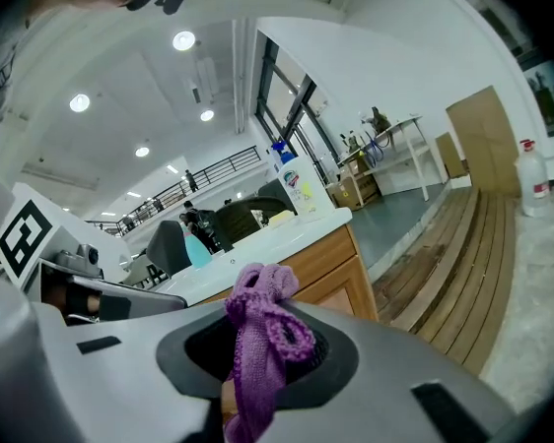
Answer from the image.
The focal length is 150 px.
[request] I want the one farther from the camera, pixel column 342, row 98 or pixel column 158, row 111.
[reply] Pixel column 158, row 111.
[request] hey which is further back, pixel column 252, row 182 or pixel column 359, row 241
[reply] Pixel column 252, row 182.
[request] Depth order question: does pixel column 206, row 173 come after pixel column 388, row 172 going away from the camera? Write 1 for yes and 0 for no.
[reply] 1
